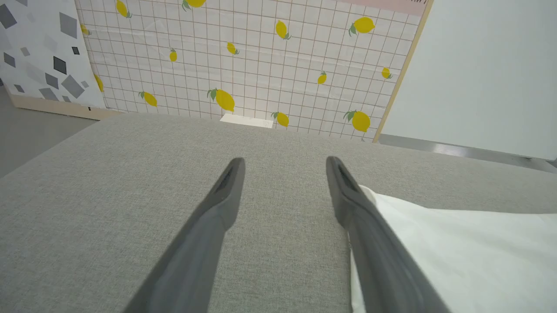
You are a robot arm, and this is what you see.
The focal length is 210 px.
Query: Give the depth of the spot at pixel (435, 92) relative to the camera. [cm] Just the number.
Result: 99.7
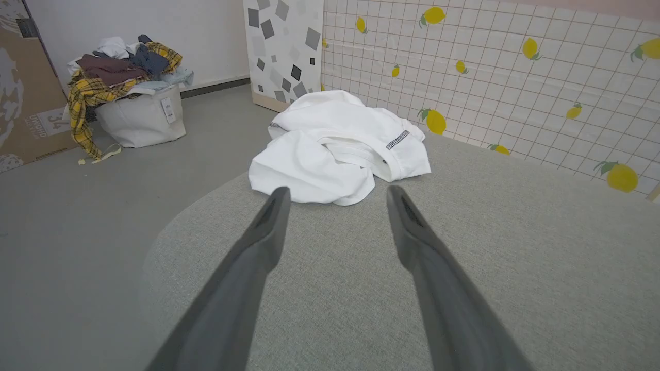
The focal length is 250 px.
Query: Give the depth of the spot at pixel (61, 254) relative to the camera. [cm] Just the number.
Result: 68.3
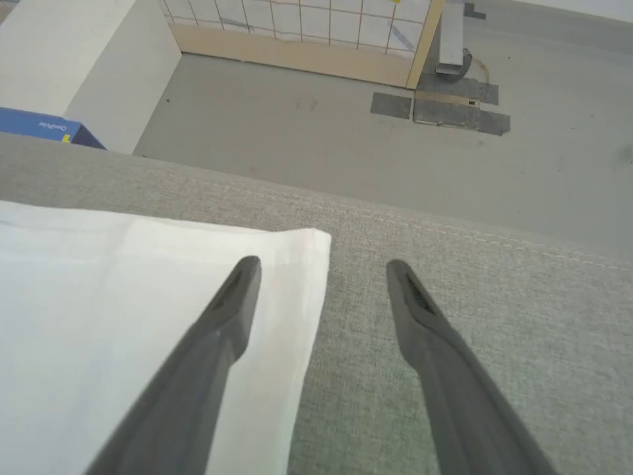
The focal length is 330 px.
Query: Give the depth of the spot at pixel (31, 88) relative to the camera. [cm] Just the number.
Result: 44.7
